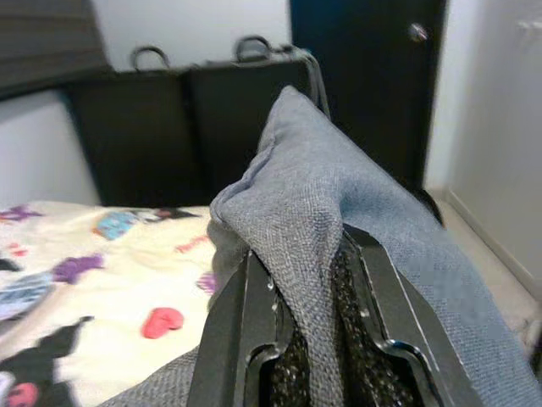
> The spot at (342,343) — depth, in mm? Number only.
69
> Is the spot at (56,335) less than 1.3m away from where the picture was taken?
yes
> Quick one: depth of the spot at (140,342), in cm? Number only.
59.1
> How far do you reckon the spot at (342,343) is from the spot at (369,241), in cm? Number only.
2.5
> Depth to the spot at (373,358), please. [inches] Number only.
2.4
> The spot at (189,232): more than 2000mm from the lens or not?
no
